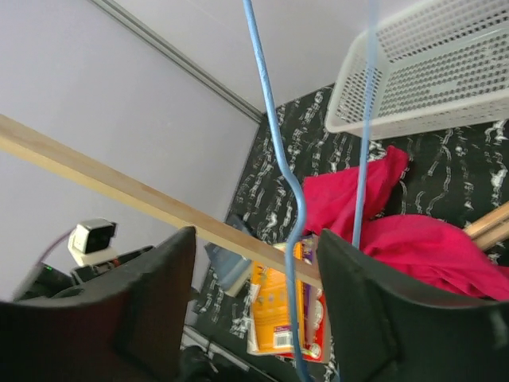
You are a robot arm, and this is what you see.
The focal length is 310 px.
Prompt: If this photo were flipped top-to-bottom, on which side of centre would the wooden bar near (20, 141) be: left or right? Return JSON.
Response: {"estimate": "left"}

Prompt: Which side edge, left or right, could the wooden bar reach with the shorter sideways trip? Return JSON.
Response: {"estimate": "left"}

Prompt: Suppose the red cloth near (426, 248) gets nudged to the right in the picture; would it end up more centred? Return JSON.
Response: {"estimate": "no"}

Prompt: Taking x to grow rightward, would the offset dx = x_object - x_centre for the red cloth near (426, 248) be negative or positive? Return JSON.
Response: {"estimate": "positive"}

